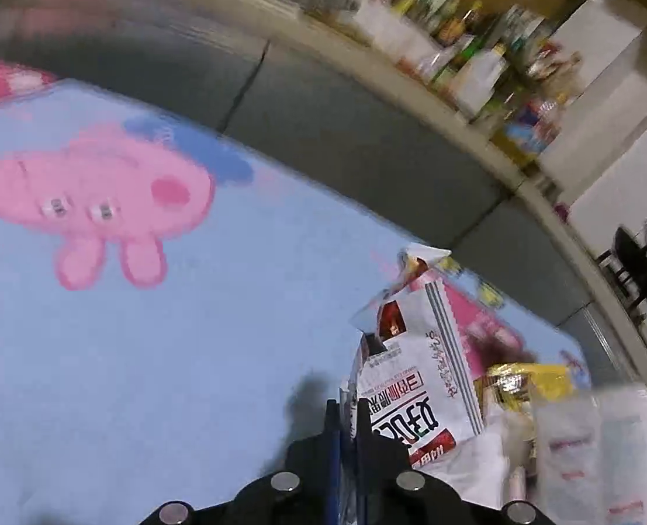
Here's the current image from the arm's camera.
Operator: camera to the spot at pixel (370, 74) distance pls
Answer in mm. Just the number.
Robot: 542
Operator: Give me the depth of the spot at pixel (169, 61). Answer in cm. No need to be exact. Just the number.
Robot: 42
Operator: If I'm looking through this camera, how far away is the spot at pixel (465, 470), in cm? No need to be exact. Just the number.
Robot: 13
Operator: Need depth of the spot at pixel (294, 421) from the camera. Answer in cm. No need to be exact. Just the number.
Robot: 17
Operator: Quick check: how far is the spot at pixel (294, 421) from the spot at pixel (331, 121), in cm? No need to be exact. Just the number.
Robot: 54
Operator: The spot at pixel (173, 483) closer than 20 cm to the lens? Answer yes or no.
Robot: Yes
